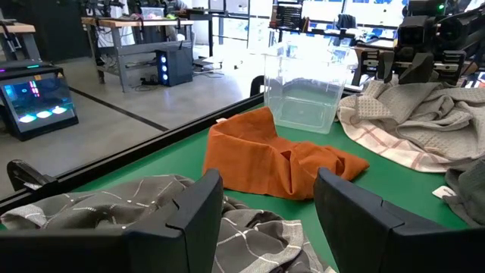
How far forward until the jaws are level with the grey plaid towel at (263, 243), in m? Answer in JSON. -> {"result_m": 0.085}
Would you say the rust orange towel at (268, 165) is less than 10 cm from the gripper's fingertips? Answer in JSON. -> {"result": false}
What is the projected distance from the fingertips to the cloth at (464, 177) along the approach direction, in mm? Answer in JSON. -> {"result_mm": 192}
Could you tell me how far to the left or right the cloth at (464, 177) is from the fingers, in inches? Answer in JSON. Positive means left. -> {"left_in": -11.1}
